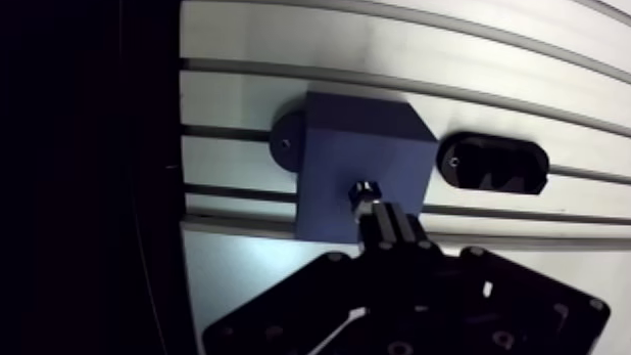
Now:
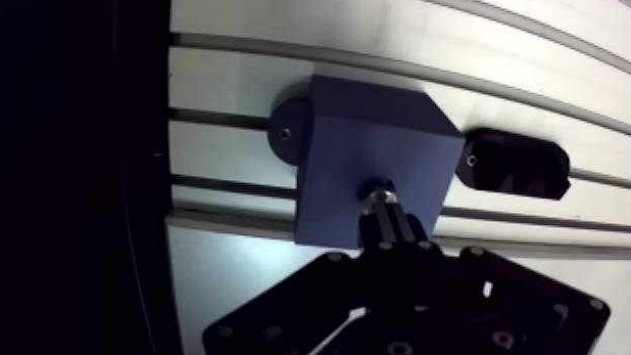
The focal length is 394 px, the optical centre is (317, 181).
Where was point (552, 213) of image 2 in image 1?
[535, 208]
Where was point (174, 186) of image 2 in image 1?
[187, 195]
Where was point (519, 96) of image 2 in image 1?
[497, 101]
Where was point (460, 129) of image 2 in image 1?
[439, 134]
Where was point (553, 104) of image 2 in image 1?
[530, 107]
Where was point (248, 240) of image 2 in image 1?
[255, 241]
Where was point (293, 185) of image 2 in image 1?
[293, 190]
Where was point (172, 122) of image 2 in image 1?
[184, 137]
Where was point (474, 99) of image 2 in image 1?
[454, 106]
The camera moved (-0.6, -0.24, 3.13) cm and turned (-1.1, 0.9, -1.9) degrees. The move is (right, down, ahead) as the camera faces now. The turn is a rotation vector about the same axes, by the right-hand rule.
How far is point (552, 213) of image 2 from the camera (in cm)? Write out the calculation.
Same point in image 1: (535, 208)
Lens distortion: too large to triangulate
Depth ~ 29.5 cm
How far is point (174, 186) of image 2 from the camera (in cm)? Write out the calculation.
Same point in image 1: (187, 195)
Lens distortion: too large to triangulate
Depth ~ 27.1 cm
